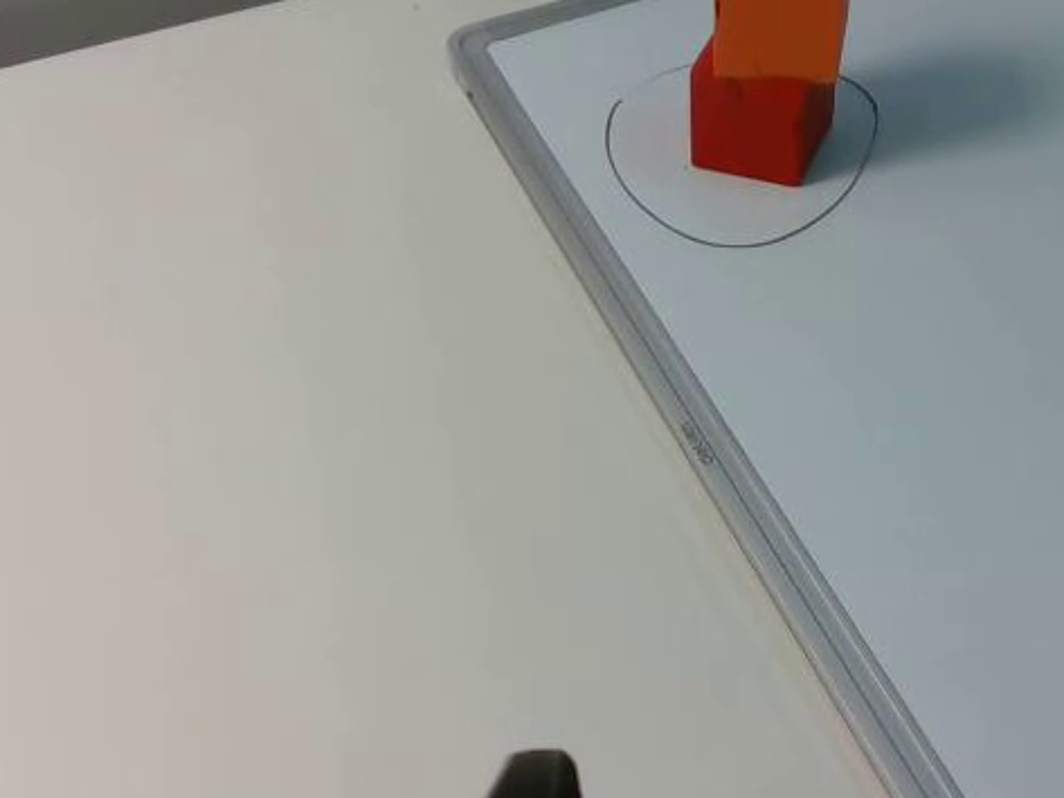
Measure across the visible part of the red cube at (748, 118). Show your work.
True size ~ 6.1 cm
Endpoints: (691, 99), (820, 144)
Apparent size = sqrt((820 - 691)**2 + (144 - 99)**2) = 137 px
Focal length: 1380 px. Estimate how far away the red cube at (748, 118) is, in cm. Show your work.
Depth = focal length * true size / apparent size = 1380 * 6.1 / 137 = 61.4 cm
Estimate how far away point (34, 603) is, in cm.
47.4
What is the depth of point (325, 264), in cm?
58.5
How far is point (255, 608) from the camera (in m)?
0.469
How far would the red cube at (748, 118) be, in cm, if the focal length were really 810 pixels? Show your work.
Depth = focal length * true size / apparent size = 810 * 6.1 / 137 = 36.1 cm
